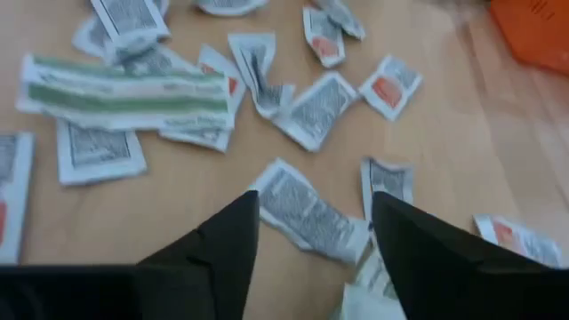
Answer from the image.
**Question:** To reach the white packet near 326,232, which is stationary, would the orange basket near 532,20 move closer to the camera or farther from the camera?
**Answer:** Closer

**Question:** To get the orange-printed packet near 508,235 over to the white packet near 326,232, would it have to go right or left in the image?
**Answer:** Left

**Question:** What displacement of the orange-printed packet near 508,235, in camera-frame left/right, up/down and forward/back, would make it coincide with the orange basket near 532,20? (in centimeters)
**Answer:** Right: 8.8 centimeters; up: 17.5 centimeters; forward: 8.6 centimeters

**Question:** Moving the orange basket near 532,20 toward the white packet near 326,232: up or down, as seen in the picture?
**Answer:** Down

